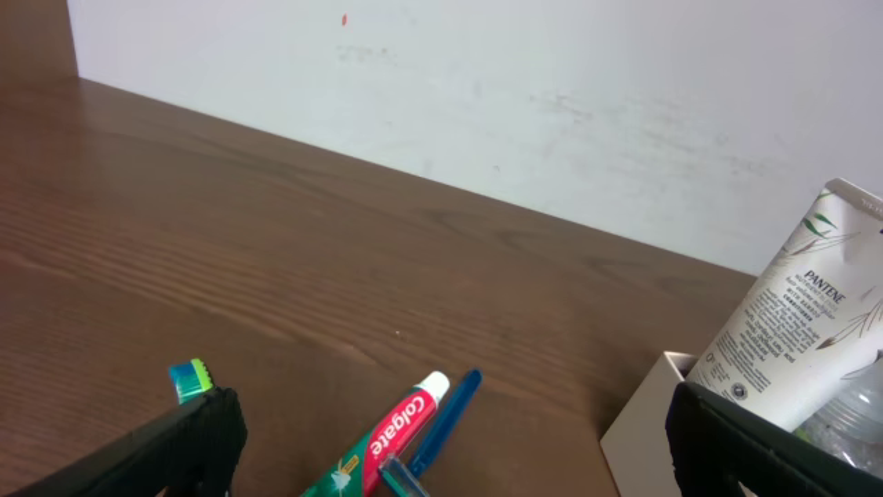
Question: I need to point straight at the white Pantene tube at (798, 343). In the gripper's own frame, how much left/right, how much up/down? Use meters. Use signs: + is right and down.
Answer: [0.162, 0.055]

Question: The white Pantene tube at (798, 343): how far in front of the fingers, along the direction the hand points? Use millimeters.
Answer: 93

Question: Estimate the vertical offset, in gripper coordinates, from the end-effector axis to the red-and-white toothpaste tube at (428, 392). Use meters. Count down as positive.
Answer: 0.134

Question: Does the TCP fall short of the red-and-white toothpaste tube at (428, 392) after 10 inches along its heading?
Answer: No

